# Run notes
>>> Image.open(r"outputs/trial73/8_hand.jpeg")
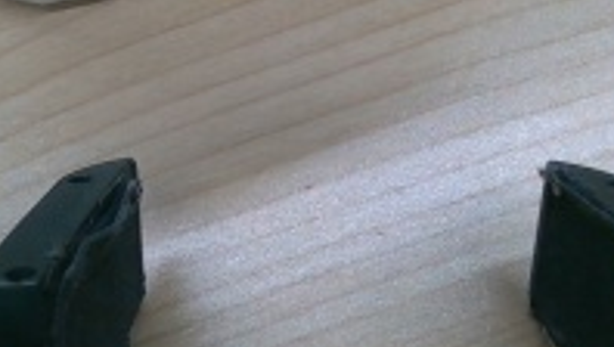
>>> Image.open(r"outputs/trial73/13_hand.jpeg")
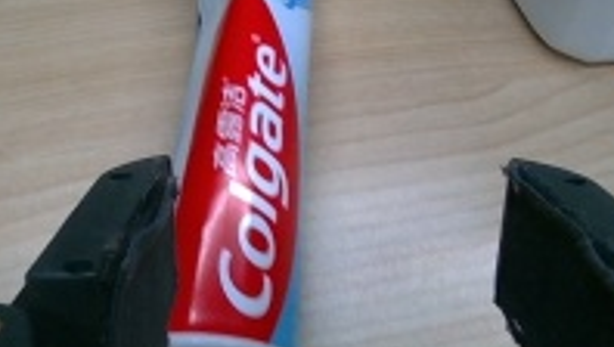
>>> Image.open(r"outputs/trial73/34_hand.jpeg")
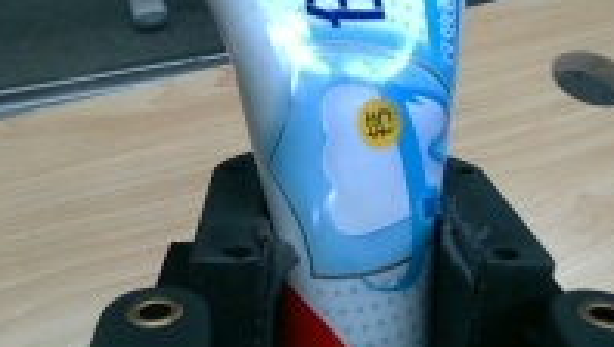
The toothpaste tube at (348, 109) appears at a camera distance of 86 mm.
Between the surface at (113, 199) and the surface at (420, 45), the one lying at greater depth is the surface at (113, 199).
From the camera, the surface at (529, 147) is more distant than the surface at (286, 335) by 296 mm.
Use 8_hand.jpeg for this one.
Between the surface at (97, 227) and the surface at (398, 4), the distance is 82 mm.
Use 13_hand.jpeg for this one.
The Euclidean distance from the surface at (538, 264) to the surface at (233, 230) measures 71 mm.
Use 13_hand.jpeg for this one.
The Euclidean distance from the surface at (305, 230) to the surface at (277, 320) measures 48 mm.
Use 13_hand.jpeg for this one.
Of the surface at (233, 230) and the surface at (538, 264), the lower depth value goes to the surface at (538, 264).
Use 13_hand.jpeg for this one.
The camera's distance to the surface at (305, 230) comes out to 188 mm.
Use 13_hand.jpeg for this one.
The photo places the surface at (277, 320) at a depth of 143 mm.
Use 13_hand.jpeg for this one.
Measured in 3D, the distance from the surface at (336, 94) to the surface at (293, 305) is 85 mm.
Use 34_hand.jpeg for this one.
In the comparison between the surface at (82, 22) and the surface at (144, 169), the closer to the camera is the surface at (144, 169).
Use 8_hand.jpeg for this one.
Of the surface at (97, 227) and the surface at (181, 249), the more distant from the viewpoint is the surface at (181, 249).
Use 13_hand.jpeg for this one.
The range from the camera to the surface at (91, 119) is 210 mm.
